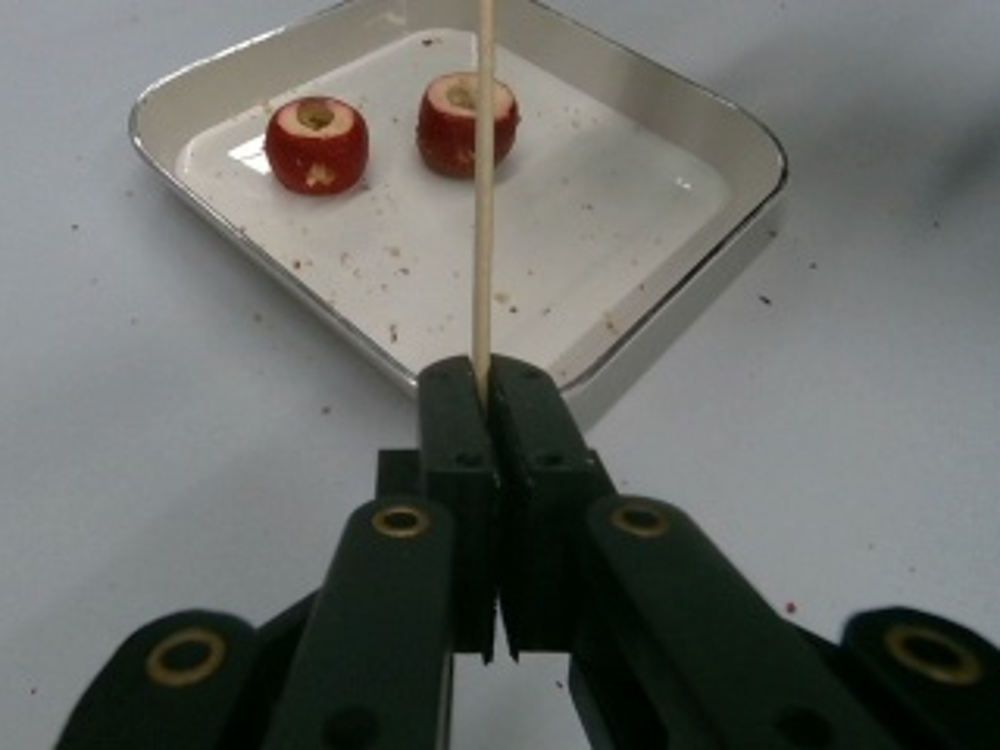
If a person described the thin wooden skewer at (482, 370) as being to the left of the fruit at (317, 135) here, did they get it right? No.
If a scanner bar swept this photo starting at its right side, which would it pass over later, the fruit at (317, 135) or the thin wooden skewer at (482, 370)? The fruit.
